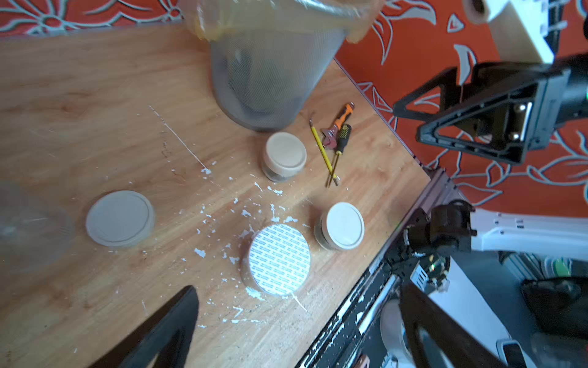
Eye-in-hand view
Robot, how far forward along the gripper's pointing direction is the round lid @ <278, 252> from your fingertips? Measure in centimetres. The round lid @ <278, 252>: 13.8 centimetres.
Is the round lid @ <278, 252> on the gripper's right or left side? Easy: left.
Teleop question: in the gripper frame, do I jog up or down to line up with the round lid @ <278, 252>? You'd move down.
